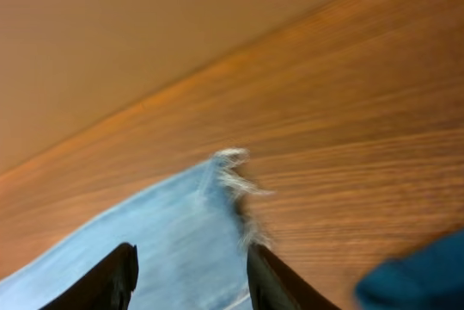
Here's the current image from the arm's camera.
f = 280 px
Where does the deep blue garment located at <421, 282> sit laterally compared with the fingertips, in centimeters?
10.0cm to the right

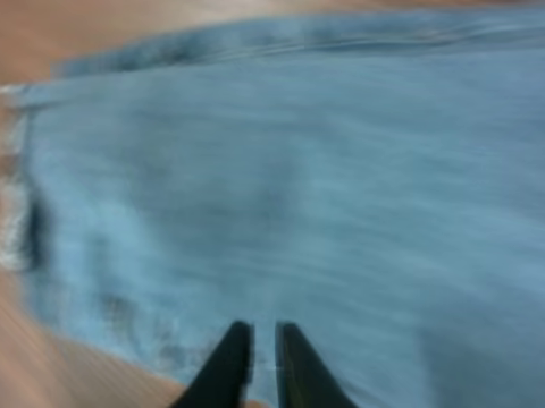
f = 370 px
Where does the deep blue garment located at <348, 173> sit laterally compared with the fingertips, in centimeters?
4.6cm to the right

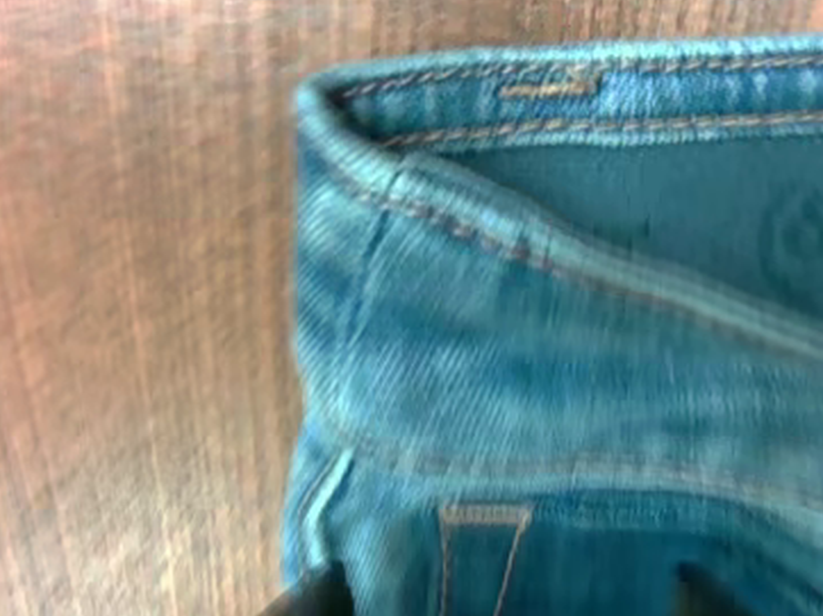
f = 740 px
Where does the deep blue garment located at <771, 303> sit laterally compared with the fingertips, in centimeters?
3.5cm to the right

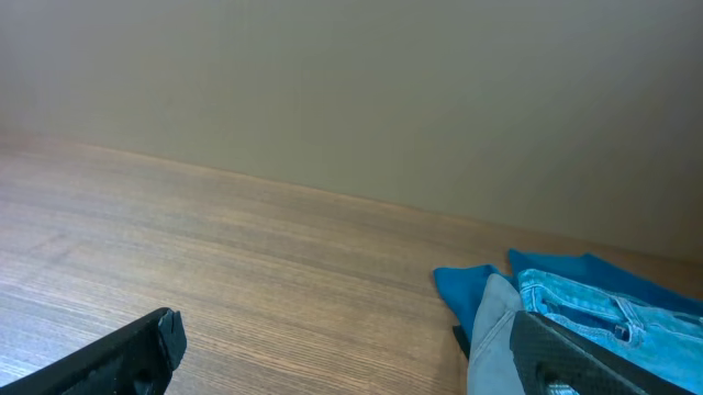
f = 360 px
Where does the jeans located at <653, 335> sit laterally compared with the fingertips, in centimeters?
29.5cm to the right

